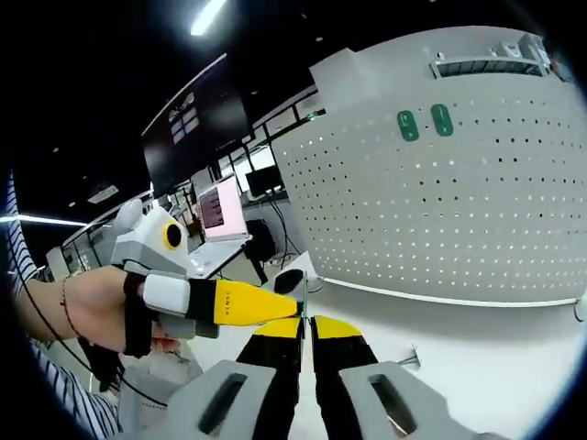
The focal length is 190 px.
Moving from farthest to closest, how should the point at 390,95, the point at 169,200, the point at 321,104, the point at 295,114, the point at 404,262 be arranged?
1. the point at 169,200
2. the point at 295,114
3. the point at 321,104
4. the point at 404,262
5. the point at 390,95

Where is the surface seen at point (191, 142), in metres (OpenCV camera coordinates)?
(-0.404, -0.292, 0.559)

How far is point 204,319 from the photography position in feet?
0.299

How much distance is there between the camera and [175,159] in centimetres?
61.1

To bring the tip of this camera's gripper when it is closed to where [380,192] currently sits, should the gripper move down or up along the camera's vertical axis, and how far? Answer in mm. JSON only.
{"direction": "up", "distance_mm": 108}

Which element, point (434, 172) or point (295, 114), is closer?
point (434, 172)

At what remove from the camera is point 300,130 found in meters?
0.341

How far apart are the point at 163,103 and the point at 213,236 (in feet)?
8.498

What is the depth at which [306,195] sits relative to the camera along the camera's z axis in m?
0.409

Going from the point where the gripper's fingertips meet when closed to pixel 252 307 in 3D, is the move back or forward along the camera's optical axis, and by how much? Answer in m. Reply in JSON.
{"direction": "back", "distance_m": 0.028}

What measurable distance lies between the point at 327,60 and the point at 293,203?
3.054m

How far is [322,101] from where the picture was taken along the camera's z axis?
258.4cm

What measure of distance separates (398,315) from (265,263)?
2.346 meters

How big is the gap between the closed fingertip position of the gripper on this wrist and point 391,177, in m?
0.226

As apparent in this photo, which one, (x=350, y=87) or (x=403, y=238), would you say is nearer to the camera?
(x=403, y=238)

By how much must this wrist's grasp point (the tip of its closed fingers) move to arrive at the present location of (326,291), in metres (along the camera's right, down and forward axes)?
(0.043, 0.110, 0.325)

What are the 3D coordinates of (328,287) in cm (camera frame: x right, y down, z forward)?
(6.0, 15.8, 46.7)

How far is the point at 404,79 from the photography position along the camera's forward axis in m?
1.753

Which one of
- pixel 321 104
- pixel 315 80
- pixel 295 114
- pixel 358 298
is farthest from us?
pixel 295 114

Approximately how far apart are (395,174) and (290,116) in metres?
4.114

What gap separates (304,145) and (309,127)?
37mm

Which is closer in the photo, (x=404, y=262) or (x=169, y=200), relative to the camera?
(x=404, y=262)

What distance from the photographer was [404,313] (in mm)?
302

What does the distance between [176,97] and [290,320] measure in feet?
2.751

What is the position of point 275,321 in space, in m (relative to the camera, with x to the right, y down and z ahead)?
(-0.016, 0.053, 0.095)

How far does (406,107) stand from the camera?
203mm

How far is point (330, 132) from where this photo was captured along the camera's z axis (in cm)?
30.3
